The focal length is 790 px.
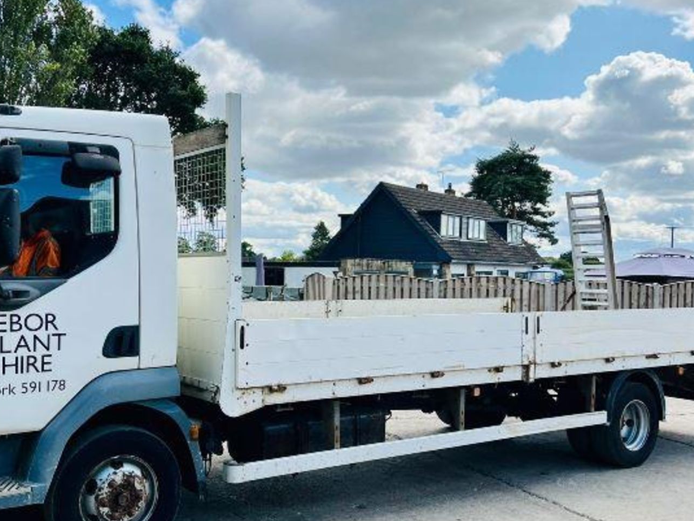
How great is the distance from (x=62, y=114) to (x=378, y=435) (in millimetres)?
3160

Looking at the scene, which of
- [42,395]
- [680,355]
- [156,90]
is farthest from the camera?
[156,90]

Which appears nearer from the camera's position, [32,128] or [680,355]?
[32,128]

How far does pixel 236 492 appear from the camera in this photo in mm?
6365

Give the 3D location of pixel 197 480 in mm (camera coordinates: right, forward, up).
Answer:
(-955, 4921, -1397)

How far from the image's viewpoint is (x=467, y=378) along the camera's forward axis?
621 cm

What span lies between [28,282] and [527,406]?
190 inches

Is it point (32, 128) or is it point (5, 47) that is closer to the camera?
point (32, 128)

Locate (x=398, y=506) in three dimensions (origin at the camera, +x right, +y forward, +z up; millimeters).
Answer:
(401, 6168, -1928)

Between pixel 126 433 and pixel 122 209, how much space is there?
1357mm

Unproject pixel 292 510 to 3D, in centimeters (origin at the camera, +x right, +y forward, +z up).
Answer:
(-42, 595, -191)

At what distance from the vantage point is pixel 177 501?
4.89 metres

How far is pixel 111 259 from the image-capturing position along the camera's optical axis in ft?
15.2

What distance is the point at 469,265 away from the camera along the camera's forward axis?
43.3 m

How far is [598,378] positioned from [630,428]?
2.59ft

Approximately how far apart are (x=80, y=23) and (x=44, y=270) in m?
28.7

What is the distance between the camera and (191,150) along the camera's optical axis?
5.47 meters

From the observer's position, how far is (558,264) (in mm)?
55577

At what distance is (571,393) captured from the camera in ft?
24.4

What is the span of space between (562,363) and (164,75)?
32.6 meters

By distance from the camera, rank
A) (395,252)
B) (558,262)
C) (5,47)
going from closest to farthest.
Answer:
(5,47) → (395,252) → (558,262)

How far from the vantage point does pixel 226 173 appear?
16.2 ft
